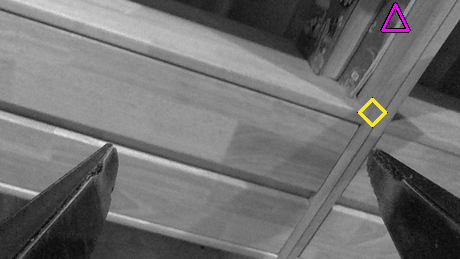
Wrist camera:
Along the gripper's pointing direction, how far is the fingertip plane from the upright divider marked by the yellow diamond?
28.2 centimetres
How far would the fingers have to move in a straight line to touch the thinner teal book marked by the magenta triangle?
42.2 centimetres
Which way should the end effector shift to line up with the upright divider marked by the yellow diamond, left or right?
Right
